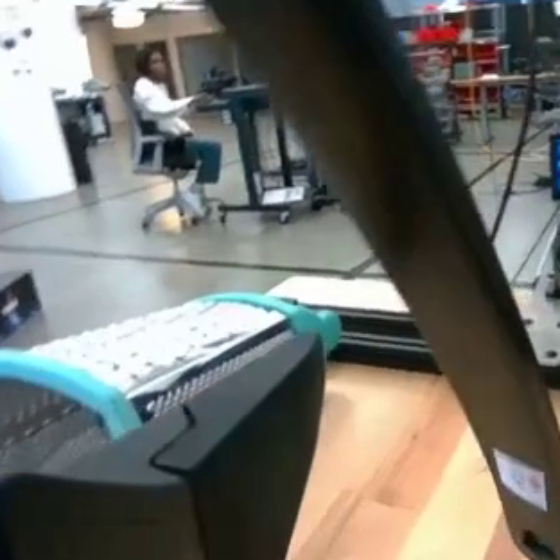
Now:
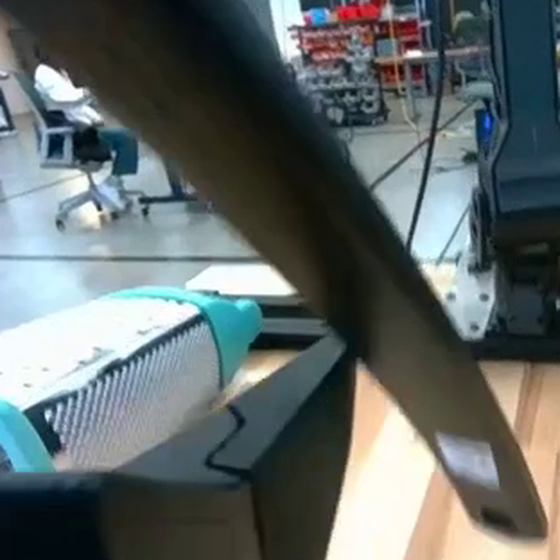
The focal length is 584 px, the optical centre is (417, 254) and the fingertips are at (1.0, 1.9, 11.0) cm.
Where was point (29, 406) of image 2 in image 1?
[135, 395]
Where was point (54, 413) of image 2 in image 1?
[156, 403]
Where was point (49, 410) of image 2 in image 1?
[151, 399]
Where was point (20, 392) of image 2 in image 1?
[128, 381]
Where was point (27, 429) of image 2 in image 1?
[132, 415]
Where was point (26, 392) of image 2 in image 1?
[132, 381]
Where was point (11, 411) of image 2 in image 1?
[120, 398]
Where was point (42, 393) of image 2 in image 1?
[146, 384]
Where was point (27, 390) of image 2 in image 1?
[134, 380]
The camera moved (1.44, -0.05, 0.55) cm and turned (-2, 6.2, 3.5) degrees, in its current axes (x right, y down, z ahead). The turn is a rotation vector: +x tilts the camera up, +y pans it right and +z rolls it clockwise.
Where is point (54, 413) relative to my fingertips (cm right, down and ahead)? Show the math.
In image 1: (156, 403)
Lens distortion: small
With the camera's turn undone = (156, 403) rotated by (2, -6.2, -3.5) degrees = (89, 407)
Disparity in x = 89 - 54 = 35 px
Pixels from centre = 89 - 417 = -328 px
Depth = (focal length * move right - pixels from centre * move ahead) / disparity = (584 * 1.44 - (-328) * 0.55) / 35 = (840.96 - (-180.4)) / 35 = 1021.36 / 35 = 29.2 cm
Right of the camera ≈ -18.4 cm
Down from the camera ≈ 8.0 cm
From the fingertips = (right, down, depth) - fingertips = (-18.4, 8.0, 29.2) - (1.0, 1.9, 11.0) = (-19.4, 6.1, 18.2) cm
Would the fingertips close on that exact spot? no
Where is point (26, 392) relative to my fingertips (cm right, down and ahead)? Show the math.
In image 1: (132, 381)
Lens distortion: small, but there's too little parallax to triangulate reliably
Depth ≈ 27.9 cm
Right of the camera ≈ -19.0 cm
Down from the camera ≈ 6.7 cm
From the fingertips = (right, down, depth) - fingertips = (-19.0, 6.7, 27.9) - (1.0, 1.9, 11.0) = (-20.0, 4.8, 16.9) cm
Would the fingertips close on that exact spot? no
